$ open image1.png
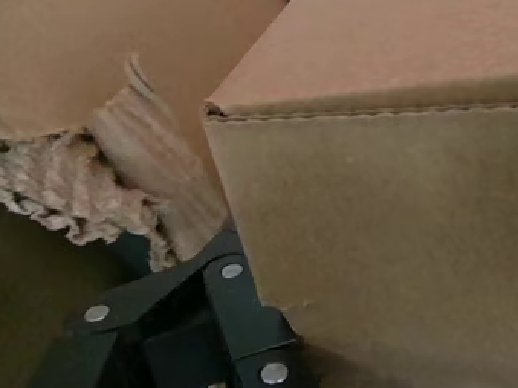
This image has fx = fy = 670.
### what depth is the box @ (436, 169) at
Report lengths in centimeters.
Roughly 8.2 centimeters.

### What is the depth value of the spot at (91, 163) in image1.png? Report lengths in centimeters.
Roughly 15.0 centimeters.

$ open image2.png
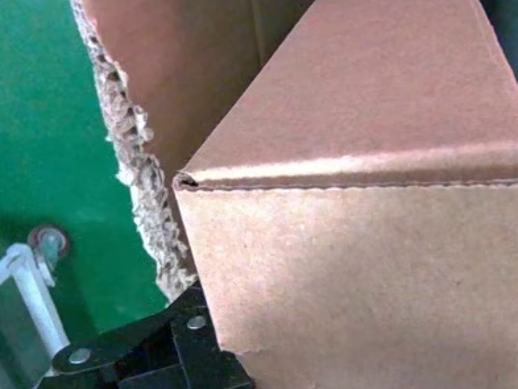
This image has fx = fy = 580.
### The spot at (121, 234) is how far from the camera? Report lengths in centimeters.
Roughly 126.9 centimeters.

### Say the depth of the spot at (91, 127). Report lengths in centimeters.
Roughly 113.1 centimeters.

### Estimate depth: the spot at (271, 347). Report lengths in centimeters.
Roughly 10.7 centimeters.

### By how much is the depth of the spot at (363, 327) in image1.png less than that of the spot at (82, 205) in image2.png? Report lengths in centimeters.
115.6 centimeters.

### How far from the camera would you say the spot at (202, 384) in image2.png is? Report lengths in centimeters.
Roughly 10.5 centimeters.

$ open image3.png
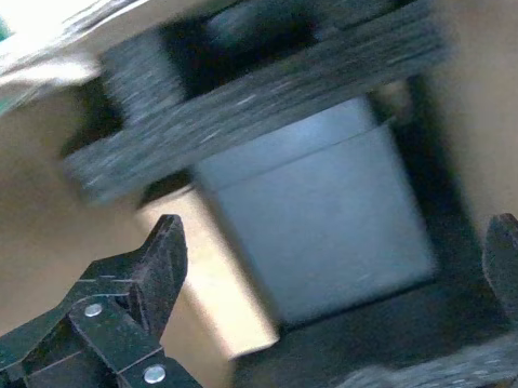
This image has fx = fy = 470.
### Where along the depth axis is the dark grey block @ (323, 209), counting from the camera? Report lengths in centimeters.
Roughly 40.2 centimeters.

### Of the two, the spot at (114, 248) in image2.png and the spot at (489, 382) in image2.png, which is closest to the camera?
The spot at (489, 382) in image2.png.

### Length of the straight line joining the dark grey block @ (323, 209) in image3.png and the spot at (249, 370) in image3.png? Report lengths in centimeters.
Roughly 16.3 centimeters.

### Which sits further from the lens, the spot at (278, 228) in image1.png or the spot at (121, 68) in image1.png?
The spot at (121, 68) in image1.png.

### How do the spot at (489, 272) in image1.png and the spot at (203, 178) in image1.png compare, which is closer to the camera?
The spot at (489, 272) in image1.png.

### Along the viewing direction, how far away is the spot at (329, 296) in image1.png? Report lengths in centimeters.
Roughly 10.2 centimeters.

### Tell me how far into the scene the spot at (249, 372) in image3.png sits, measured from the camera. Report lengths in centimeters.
Roughly 42.5 centimeters.

